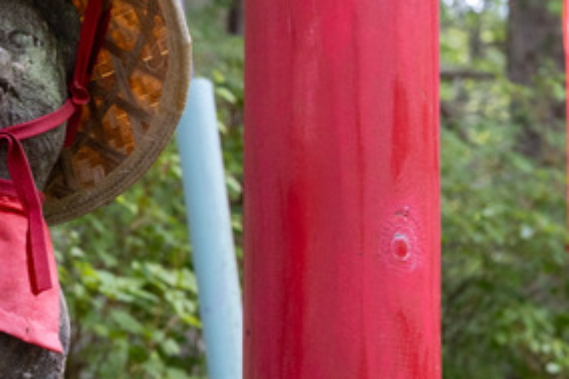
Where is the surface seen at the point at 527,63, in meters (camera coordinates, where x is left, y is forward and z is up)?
(-1.56, 8.87, 0.81)

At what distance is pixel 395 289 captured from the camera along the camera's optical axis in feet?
7.35

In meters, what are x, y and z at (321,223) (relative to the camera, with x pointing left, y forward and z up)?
(-0.06, 2.26, -0.06)

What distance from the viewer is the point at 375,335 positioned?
2208 mm

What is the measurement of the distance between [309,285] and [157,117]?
0.42 meters

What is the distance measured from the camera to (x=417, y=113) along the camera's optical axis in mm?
2316

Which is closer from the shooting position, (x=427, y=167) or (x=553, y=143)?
(x=427, y=167)

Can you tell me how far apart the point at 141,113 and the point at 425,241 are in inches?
22.3

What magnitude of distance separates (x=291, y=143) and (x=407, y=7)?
31cm

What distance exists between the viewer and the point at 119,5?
2.44 m

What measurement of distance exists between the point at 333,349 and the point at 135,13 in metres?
0.71

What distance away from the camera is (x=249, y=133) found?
2.40 m

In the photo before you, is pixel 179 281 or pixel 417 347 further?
pixel 179 281

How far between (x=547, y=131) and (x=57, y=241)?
147 inches

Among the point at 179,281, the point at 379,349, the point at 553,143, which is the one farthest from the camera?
the point at 553,143

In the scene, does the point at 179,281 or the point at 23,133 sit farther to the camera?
the point at 179,281

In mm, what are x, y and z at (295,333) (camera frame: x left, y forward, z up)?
(-18, 2232, -239)

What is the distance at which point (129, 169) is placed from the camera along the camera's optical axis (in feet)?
7.98

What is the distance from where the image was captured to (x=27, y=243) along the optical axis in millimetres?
2209

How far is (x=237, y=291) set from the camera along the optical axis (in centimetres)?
352

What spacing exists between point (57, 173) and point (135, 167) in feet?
0.58

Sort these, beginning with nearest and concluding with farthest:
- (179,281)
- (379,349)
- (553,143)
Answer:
1. (379,349)
2. (179,281)
3. (553,143)

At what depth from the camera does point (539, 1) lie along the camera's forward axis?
8621mm
